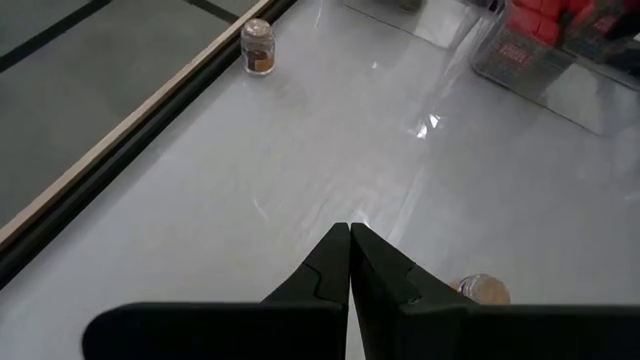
From the viewpoint of this photo, pixel <56, 64> is 55 in away.
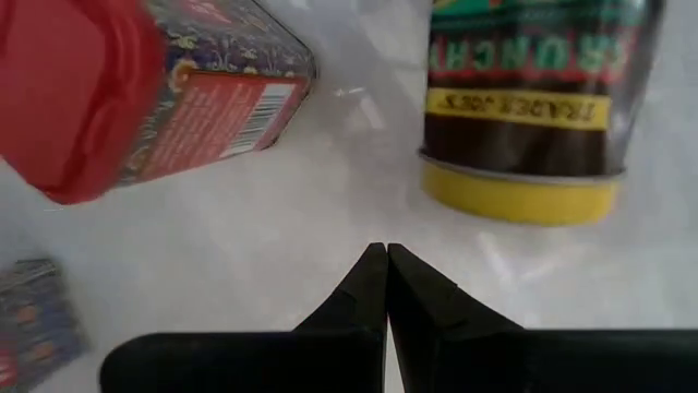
From the viewpoint of this photo, pixel <666, 99> is 4 in away.
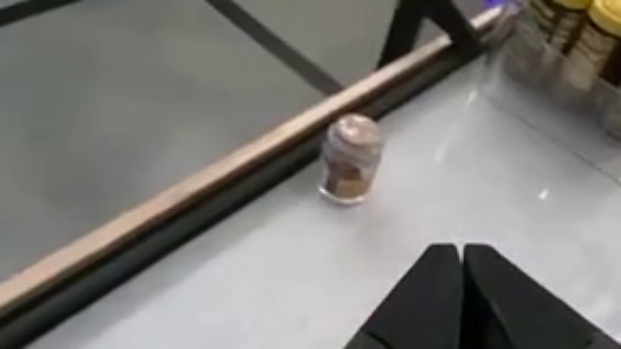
From the viewpoint of this photo, pixel <317, 328> is 17 in away.
